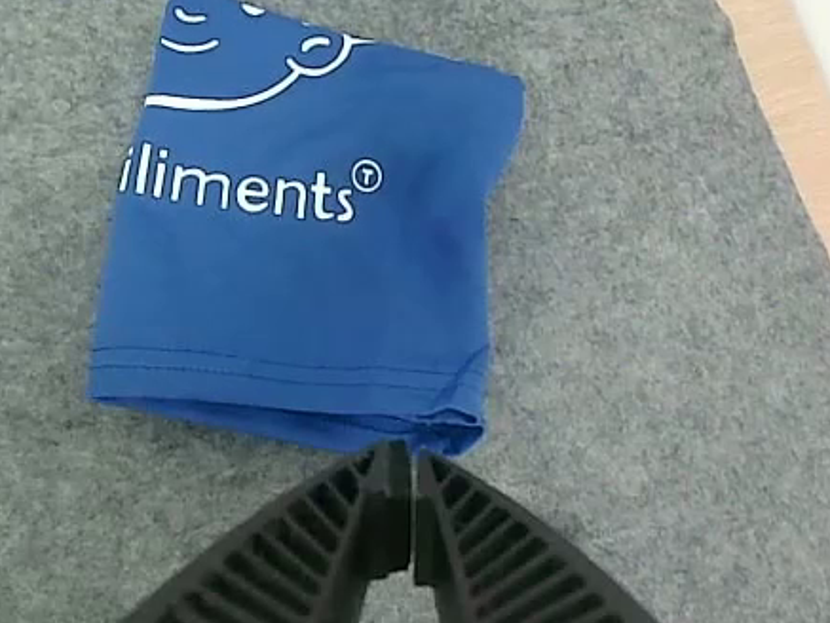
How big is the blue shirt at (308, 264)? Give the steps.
Actual span ≈ 15.6 cm
Endpoints: (272, 437), (358, 36)
Apparent span = √((358 − 272)² + (437 − 36)²) = 410 px
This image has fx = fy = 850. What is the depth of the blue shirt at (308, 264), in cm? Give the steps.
Depth = focal length × actual span ÷ apparent span = 850 × 15.6 ÷ 410 = 32.3 cm
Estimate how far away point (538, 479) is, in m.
0.341
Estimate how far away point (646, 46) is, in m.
0.411
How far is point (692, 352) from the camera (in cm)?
38.0
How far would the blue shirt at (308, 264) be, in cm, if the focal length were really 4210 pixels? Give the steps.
Depth = focal length × actual span ÷ apparent span = 4210 × 15.6 ÷ 410 = 160.2 cm
